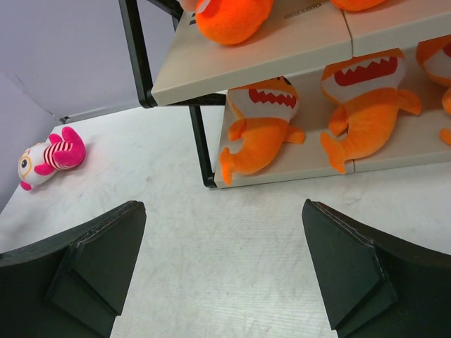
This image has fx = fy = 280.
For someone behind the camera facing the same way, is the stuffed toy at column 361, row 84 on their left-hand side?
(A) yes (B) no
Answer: B
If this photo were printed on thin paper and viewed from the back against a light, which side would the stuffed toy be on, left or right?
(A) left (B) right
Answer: A
